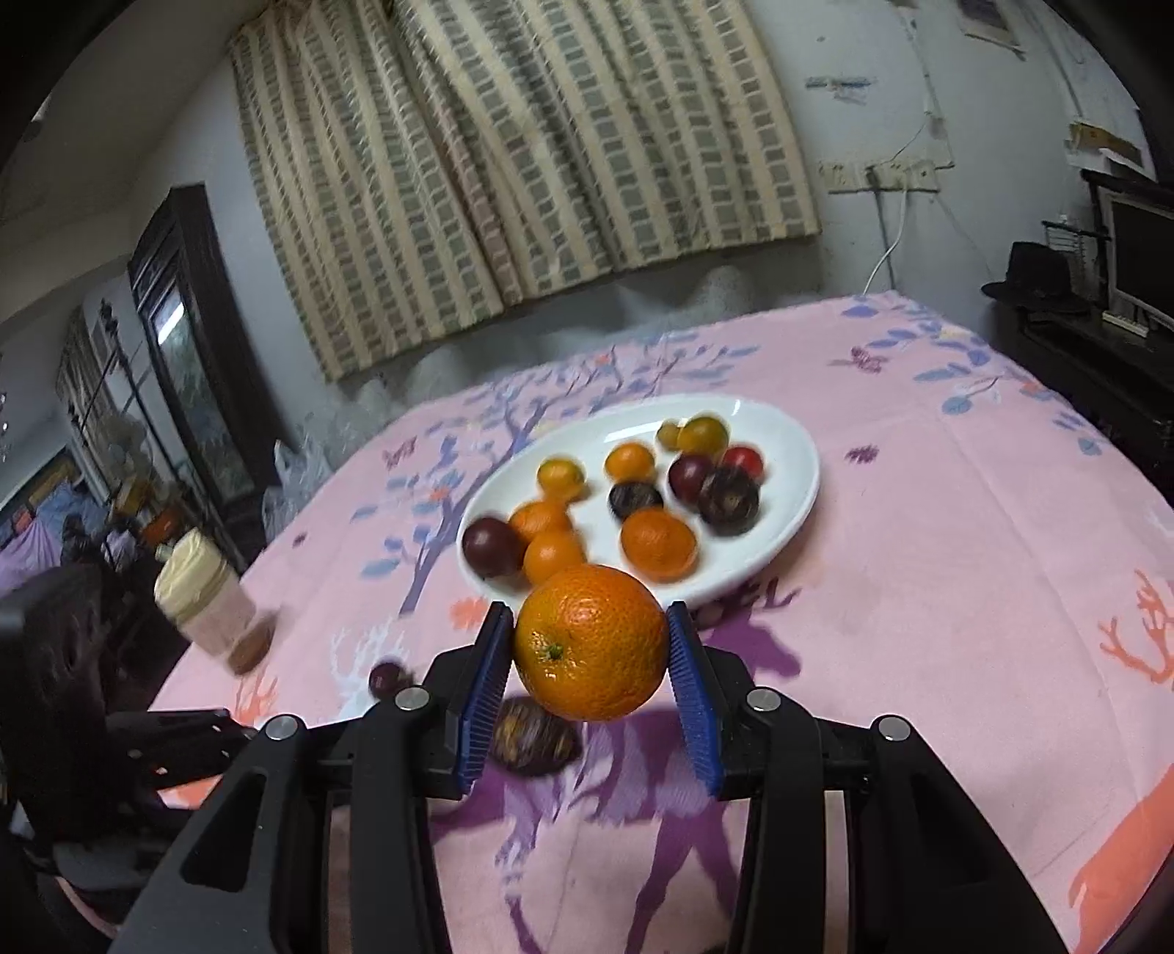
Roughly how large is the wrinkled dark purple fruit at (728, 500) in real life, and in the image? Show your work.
Real span ~ 4.0 cm
Edge pixels: (728, 466), (728, 534)
Span in pixels = 534 - 466 = 68 px
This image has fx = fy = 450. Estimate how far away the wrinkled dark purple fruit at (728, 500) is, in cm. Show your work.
Distance from the camera = focal length * real span / span in pixels = 450 * 4.0 / 68 = 26.5 cm
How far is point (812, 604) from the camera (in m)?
0.203
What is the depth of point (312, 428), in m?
1.403
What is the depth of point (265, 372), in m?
1.299
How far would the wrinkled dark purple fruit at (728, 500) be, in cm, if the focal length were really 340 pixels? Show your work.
Distance from the camera = focal length * real span / span in pixels = 340 * 4.0 / 68 = 20.0 cm
